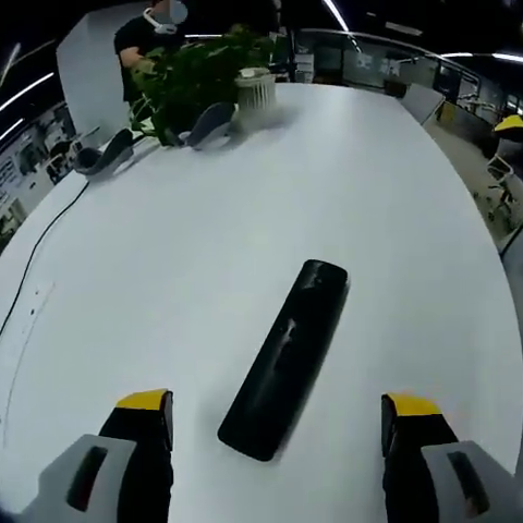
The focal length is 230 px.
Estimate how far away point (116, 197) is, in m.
0.298
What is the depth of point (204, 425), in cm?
12.7
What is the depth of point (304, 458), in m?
0.114
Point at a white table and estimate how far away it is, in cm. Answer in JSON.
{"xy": [193, 240], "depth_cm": 22.2}
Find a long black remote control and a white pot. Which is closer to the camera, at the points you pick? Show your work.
Long black remote control: pixel (288, 357), depth: about 14.0 cm
White pot: pixel (255, 93), depth: about 34.2 cm
Compare the depths: 14.0 < 34.2
Closer: long black remote control
